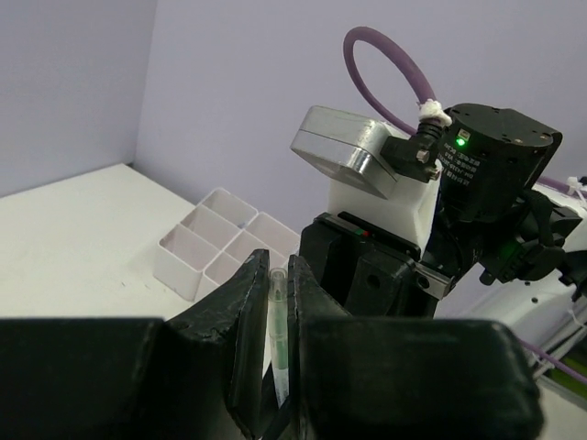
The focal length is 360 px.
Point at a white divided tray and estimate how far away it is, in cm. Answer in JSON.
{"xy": [204, 249], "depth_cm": 59.7}
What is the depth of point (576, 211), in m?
0.29
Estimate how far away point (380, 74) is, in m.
0.63
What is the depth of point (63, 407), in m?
0.03
